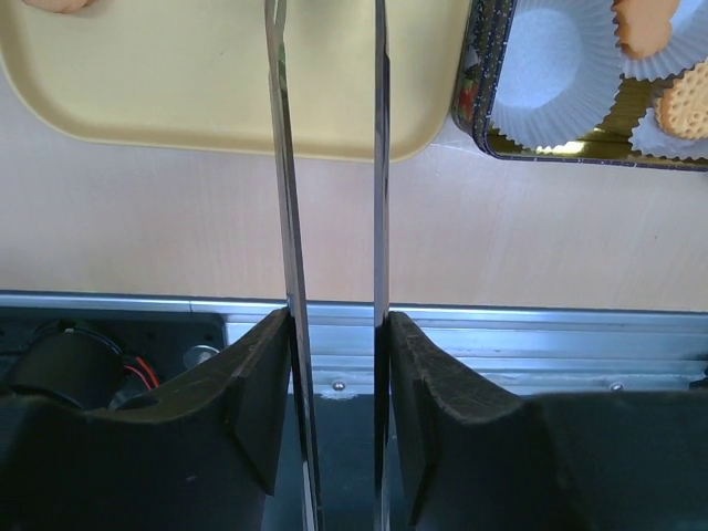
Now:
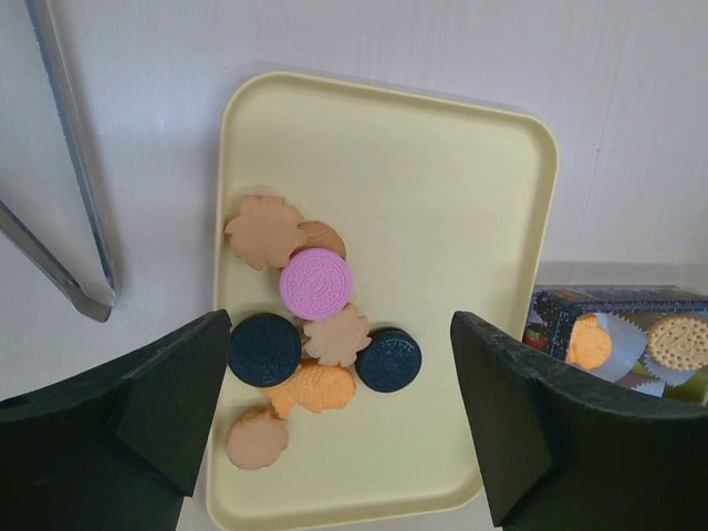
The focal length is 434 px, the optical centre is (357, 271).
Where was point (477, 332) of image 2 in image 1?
on the gripper
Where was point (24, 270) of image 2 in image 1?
out of view
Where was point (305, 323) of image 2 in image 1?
out of view
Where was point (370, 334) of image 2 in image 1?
out of view
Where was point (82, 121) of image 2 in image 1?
out of view
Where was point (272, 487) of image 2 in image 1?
[115, 89]
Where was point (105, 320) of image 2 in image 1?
out of view
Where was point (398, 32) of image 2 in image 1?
out of view
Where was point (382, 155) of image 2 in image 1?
out of view
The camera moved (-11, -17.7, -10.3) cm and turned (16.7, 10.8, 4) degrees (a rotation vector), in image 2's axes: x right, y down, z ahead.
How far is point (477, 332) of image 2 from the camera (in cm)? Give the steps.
Match in image 1: it moves with the camera, so can't triangulate
Estimated depth ≈ 12.1 cm
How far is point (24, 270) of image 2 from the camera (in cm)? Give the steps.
Match in image 1: out of view, so can't triangulate
Estimated depth ≈ 23.6 cm
